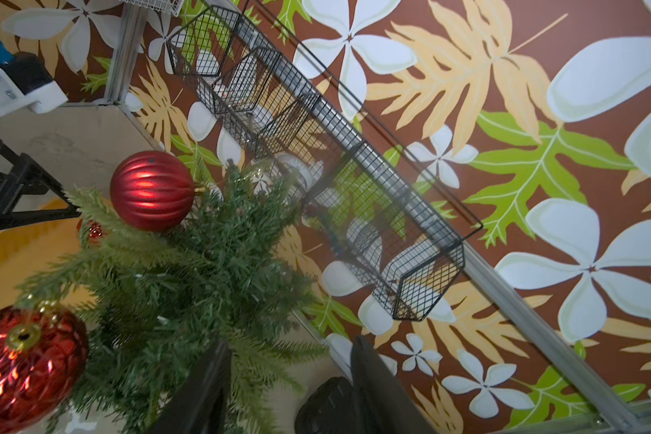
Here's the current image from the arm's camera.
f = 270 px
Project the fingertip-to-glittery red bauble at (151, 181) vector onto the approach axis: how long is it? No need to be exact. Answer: The approach-axis offset between the TCP and the glittery red bauble at (151, 181) is 10 centimetres.
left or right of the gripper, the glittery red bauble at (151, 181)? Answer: To bring the tool in line with the glittery red bauble at (151, 181), nudge it left.
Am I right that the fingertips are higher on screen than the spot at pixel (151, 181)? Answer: No.
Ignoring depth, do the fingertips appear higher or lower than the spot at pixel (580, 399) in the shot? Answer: The fingertips are higher in the shot.
